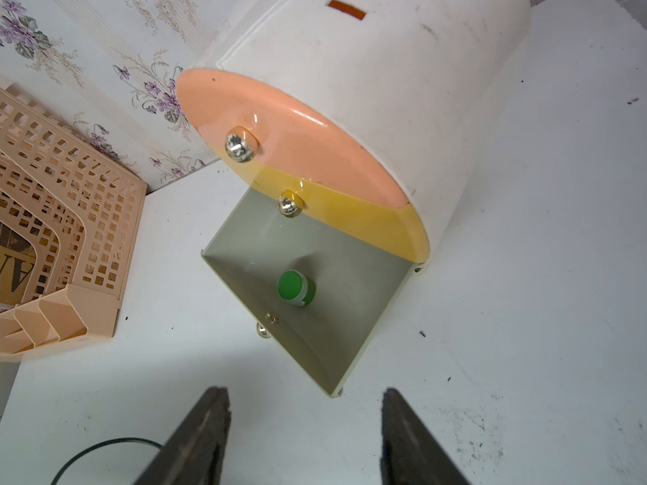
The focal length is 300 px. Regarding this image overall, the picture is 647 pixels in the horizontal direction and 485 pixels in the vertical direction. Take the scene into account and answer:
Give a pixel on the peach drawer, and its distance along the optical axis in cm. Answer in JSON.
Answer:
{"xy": [280, 117], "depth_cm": 15.5}

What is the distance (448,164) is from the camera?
193 mm

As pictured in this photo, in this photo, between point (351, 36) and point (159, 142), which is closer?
point (351, 36)

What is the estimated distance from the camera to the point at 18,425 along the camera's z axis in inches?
20.65

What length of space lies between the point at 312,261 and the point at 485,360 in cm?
20.3

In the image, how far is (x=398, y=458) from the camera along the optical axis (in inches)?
3.22

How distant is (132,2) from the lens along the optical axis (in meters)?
0.374

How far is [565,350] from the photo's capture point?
26.8cm

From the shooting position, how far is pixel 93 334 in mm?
470

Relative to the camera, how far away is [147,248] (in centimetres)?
55.7

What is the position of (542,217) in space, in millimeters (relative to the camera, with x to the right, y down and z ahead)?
(206, -23, 309)

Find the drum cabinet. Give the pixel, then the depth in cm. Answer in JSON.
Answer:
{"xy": [375, 80], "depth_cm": 15.3}

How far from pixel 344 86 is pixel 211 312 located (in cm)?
37.4

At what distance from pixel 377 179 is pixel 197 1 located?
40.2 centimetres

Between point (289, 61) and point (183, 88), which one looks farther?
point (183, 88)

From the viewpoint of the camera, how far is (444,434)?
0.278 metres

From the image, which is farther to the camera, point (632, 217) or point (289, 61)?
point (632, 217)

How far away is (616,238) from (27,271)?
865 millimetres

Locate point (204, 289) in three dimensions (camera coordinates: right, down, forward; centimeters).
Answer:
(-18.5, 6.7, 45.5)
